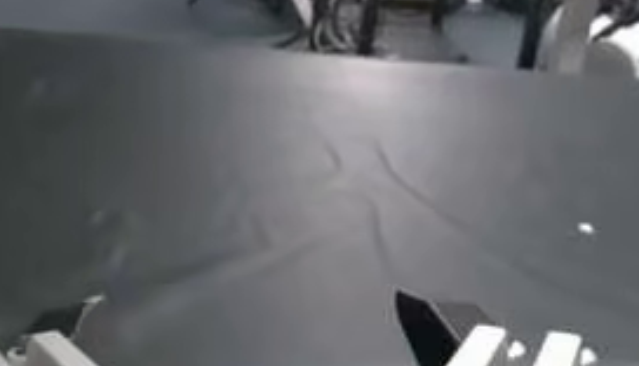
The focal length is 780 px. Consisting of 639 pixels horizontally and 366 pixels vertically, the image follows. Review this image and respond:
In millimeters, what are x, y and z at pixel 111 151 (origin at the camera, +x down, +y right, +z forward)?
(-18, -117, 423)

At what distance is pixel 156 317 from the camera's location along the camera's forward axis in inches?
12.19

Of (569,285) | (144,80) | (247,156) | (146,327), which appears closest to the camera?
(146,327)

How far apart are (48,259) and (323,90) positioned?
0.248 meters

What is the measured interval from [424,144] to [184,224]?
167mm

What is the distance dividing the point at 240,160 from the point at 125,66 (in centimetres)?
15.4

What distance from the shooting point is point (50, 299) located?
1.015 ft

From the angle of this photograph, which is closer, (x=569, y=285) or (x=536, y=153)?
(x=569, y=285)

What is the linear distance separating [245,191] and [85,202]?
3.22 inches

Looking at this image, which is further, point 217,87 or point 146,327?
point 217,87

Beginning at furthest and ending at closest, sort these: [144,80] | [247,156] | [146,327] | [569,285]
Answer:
[144,80], [247,156], [569,285], [146,327]

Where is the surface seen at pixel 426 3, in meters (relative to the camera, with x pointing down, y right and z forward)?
(-0.817, 0.472, 3.547)

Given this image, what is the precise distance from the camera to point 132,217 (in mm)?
370

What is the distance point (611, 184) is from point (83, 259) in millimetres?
292

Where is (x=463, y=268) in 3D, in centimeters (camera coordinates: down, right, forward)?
(3.8, 6.4, 36.6)

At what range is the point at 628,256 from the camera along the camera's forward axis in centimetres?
39.0

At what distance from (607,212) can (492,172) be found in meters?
0.062

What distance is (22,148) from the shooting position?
0.415 m

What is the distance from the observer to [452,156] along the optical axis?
462 mm

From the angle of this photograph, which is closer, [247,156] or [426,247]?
[426,247]

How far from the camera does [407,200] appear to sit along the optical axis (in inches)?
16.27

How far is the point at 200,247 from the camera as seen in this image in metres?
0.353

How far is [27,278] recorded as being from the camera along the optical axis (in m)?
0.319
